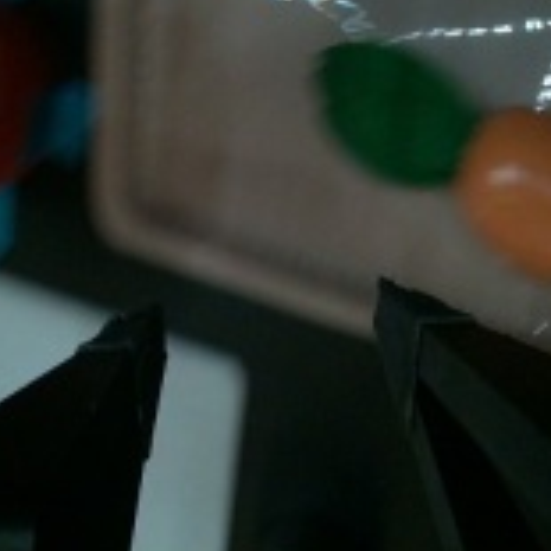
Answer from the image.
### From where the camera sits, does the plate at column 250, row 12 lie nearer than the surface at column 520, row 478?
No.

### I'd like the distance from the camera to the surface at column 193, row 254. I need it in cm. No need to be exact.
~29 cm.

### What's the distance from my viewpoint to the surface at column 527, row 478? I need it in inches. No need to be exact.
~3 in.

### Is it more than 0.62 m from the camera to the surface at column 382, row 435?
No.

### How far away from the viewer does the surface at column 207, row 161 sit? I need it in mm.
~286 mm.

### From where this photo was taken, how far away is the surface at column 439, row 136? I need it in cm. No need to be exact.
~25 cm.

